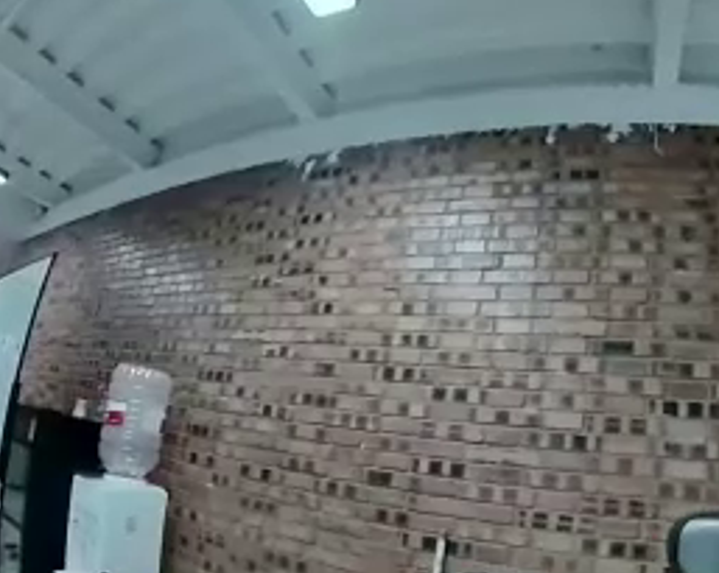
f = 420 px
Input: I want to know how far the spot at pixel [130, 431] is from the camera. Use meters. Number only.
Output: 1.59
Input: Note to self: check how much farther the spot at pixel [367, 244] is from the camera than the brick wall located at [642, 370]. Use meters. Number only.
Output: 0.69
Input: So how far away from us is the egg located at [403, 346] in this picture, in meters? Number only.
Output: No egg visible.
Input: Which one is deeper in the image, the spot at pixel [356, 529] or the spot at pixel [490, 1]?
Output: spot at pixel [490, 1]
